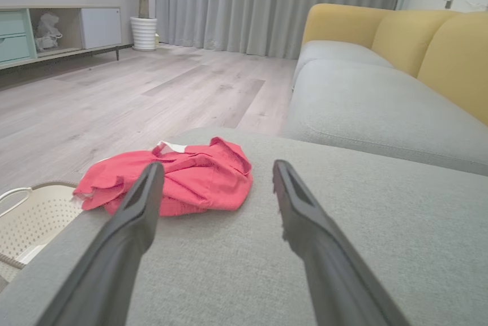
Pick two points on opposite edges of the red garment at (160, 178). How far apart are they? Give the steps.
True span ≈ 22.5 cm
Edge pixels: (77, 186), (249, 171)
Span in the image = √((249 − 77)² + (186 − 171)²) = 173 px
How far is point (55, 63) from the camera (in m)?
2.54
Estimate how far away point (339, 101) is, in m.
0.81
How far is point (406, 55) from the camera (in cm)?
163.6
